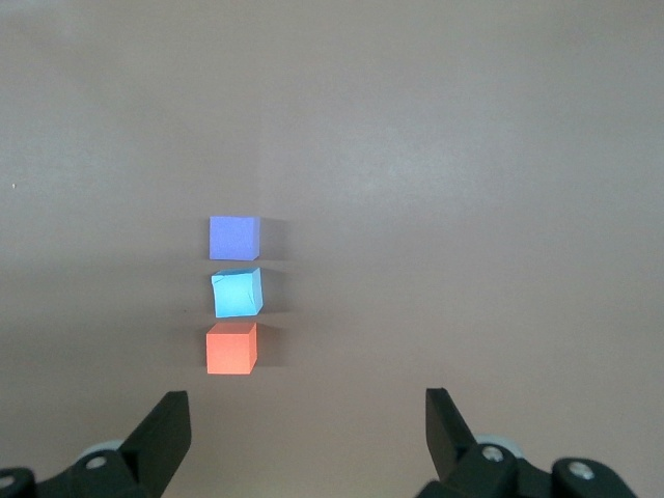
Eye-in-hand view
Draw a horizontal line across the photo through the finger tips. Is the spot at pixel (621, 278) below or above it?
In the photo, the spot at pixel (621, 278) is above the finger tips.
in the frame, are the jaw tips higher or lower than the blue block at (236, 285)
In the frame, the jaw tips appear lower than the blue block at (236, 285).
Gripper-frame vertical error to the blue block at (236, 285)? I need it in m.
For the arm to point straight at the blue block at (236, 285), its up/down shift in the gripper's own frame is 0.036 m down.
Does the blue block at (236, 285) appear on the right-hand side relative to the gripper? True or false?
False.
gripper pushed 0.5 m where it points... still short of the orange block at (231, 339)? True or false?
False.
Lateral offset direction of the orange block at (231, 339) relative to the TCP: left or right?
From what I can see, left.
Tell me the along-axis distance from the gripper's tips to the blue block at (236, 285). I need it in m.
Around 0.398 m forward.
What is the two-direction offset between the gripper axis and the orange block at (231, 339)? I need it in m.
It's 0.133 m left and 0.116 m down in the gripper's frame.
